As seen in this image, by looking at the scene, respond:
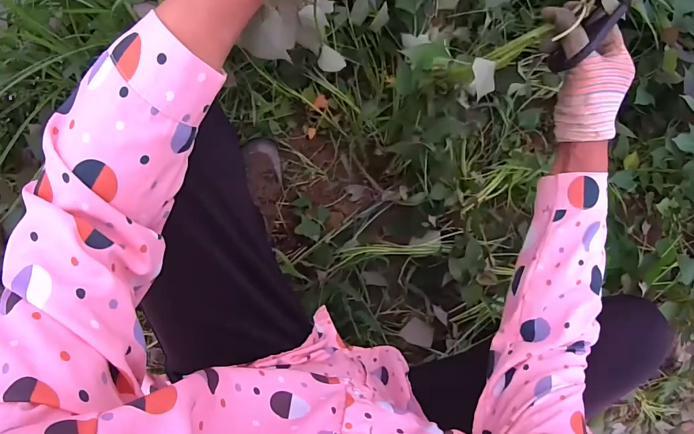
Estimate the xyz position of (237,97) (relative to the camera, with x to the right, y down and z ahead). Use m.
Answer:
(-0.180, -0.196, 0.652)

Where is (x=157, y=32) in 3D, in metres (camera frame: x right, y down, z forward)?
(-0.104, -0.101, 0.195)

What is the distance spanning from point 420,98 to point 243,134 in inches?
12.07

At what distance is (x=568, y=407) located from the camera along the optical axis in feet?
0.931

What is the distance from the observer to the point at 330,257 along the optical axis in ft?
2.247

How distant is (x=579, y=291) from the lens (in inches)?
13.27

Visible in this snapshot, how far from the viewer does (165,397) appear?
6.56 inches

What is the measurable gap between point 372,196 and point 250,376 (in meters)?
0.500

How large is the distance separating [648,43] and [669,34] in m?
0.047

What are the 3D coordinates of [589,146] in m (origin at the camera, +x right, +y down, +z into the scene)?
(0.217, -0.068, 0.331)

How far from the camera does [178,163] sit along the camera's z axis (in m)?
0.253

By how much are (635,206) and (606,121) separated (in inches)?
28.77

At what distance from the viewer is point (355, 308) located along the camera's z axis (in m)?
0.682

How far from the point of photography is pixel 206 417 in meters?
0.216

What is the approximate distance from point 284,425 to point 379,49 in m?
0.620

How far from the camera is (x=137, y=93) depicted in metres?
0.202

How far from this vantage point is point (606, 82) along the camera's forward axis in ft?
1.012
